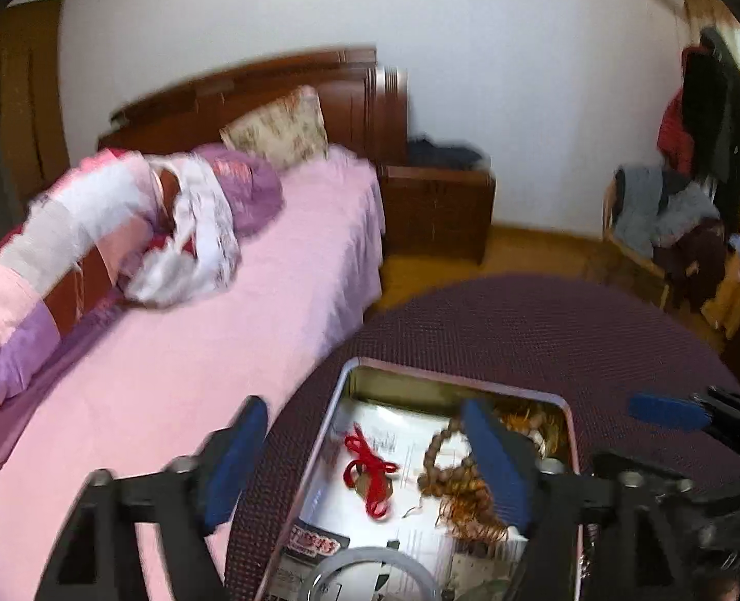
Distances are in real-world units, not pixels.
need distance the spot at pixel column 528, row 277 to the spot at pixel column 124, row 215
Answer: 726 millimeters
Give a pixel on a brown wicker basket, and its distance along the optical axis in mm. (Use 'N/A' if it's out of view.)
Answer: N/A
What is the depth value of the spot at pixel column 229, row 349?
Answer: 478 millimeters
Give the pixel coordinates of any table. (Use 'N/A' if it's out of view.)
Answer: column 542, row 332
